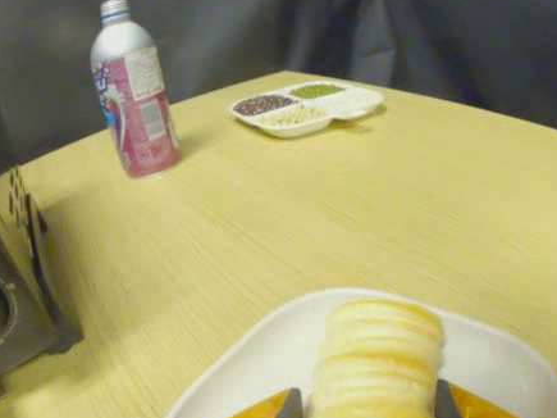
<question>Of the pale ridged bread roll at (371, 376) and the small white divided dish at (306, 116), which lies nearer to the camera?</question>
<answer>the pale ridged bread roll</answer>
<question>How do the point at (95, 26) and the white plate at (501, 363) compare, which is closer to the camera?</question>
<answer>the white plate at (501, 363)</answer>
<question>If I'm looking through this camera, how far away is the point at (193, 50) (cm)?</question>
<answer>64.0 centimeters</answer>
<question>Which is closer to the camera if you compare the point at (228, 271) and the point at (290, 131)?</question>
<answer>the point at (228, 271)</answer>
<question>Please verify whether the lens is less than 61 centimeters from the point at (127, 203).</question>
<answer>yes</answer>
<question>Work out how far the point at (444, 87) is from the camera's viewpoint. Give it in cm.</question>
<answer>76.5 centimeters</answer>
